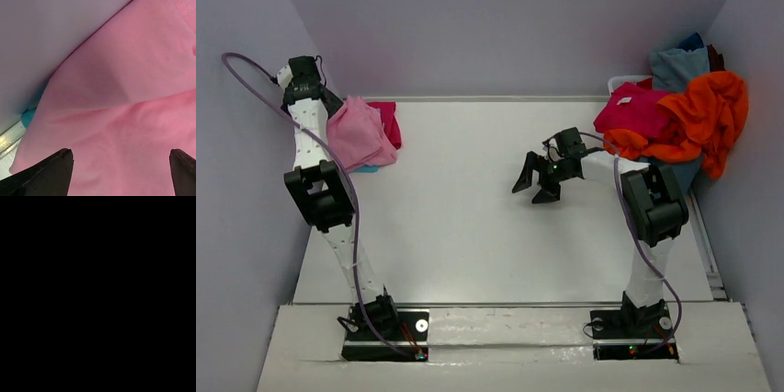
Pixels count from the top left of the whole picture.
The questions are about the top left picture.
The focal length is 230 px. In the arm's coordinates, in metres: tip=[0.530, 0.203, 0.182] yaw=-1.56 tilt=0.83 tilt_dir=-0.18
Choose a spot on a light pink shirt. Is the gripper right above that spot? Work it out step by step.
Light pink shirt: pixel (140, 119)
Going straight down, the gripper lands at: (106, 138)
Gap right in the image: about 0.034 m
Gap up in the image: about 0.019 m
Image right, in the arm's axes = (cos(yaw), sin(yaw)) = (cos(-1.56), sin(-1.56)) = (0.011, -1.000)
Image up, in the arm's axes = (-sin(yaw), cos(yaw)) = (1.000, 0.011)
Move = gap right * image right + gap up * image up = 0.034 * (0.011, -1.000) + 0.019 * (1.000, 0.011) = (0.019, -0.034) m
Target = tip + move = (0.530, 0.203) + (0.019, -0.034) = (0.549, 0.169) m
Distance to move = sqrt(0.019^2 + (-0.034)^2) = 0.039 m
Lined up (within 0.02 m)? 0.039 >= 0.02, so no
